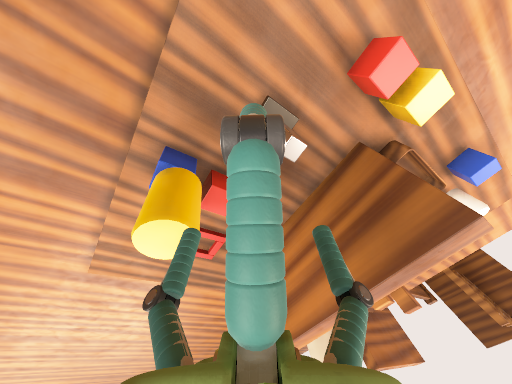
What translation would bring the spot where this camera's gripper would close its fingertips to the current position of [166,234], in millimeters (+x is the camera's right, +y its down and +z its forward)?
(-91, 36, 60)

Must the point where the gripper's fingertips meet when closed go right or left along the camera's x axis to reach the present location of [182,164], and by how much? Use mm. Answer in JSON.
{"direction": "left", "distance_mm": 105}

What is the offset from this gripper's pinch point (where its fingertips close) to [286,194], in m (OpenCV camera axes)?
(0.063, -0.002, 0.260)

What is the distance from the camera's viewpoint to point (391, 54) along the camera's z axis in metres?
0.23

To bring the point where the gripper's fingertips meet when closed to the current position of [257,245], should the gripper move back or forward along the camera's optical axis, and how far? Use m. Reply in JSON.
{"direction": "back", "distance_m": 0.094}

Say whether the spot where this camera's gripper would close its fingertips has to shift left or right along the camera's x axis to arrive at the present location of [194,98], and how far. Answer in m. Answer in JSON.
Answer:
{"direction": "left", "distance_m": 0.084}

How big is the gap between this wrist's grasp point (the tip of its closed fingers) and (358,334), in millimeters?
87

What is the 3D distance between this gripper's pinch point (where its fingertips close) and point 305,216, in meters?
0.29

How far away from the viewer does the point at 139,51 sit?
0.23m

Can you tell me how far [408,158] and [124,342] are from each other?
1.03 metres

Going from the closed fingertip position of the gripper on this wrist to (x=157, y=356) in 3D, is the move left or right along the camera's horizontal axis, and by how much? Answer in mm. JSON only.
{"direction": "left", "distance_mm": 42}

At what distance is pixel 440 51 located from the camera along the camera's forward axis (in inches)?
11.23

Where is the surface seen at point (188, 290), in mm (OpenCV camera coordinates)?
(-200, 292, 563)

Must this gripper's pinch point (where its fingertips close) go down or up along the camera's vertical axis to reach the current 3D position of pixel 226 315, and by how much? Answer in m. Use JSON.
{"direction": "down", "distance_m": 0.018}

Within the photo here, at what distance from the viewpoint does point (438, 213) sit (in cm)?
22.2

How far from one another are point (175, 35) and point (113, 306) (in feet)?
2.20

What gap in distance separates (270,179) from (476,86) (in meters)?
0.54

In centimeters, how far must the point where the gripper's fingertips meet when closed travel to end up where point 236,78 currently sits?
20.2

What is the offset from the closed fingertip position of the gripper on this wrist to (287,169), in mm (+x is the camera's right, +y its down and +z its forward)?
(59, -50, 224)

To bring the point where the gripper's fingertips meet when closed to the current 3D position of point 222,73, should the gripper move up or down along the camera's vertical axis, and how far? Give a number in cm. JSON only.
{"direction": "up", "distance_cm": 16.2}
